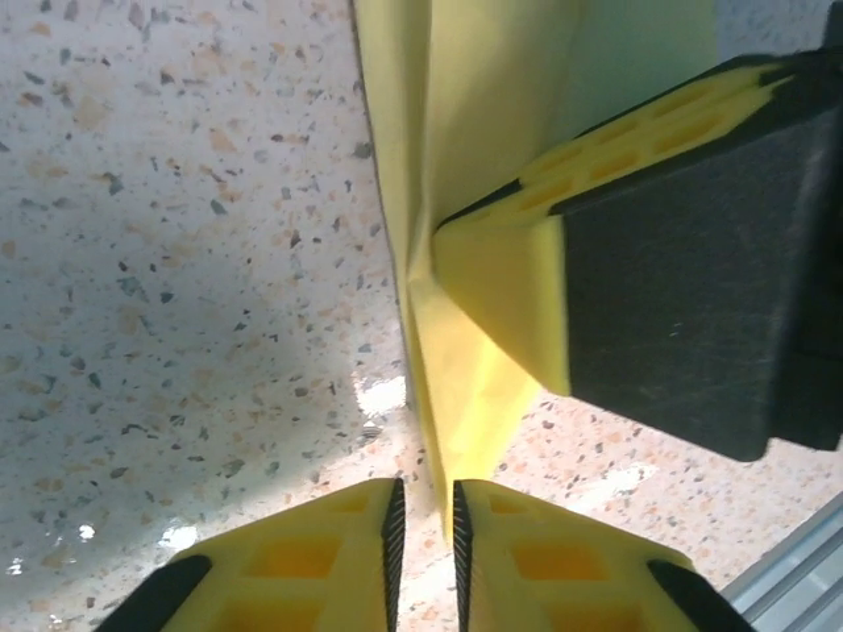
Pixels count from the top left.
Gripper needs to face the paper at 474,132. What's the shift across and up/down in millimeters? -> Right: 10 millimetres; up: 57 millimetres
how far do the fingers have to go forward to get to the paper at 474,132
Answer in millimeters. -> 53 millimetres
